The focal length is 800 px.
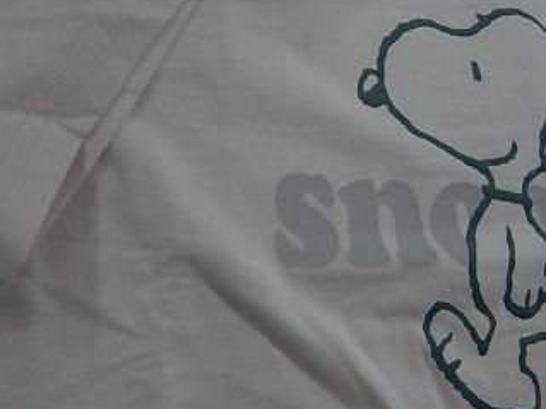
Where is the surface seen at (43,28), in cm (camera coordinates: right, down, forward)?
(-7.8, -6.0, 26.3)

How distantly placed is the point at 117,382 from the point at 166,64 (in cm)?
11.1

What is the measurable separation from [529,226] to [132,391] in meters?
0.180

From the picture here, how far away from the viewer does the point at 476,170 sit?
33.2cm

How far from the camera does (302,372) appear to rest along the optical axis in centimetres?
28.1

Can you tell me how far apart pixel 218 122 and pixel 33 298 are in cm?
8.9

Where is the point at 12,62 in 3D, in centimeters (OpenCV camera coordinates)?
(-8.6, -4.7, 25.5)

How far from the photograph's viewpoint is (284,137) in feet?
0.969

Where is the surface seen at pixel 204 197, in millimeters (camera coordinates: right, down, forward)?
(-24, -2, 277)

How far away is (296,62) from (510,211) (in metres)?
0.110

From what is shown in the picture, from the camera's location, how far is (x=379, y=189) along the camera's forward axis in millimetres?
309

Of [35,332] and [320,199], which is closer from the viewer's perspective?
[35,332]

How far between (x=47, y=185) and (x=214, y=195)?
6.1cm

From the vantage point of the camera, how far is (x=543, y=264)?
0.338 metres

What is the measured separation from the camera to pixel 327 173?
0.301 meters

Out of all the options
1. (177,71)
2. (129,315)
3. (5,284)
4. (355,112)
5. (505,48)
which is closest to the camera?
(5,284)

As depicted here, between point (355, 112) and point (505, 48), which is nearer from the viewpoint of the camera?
point (355, 112)

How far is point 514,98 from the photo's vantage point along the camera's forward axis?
13.74 inches

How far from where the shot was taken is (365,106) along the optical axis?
31.4 centimetres

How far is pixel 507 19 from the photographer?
356 mm

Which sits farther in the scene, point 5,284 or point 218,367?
point 218,367

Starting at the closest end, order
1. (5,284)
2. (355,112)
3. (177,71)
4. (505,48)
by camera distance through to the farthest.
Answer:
(5,284) → (177,71) → (355,112) → (505,48)

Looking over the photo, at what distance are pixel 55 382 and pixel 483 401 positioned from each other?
163mm
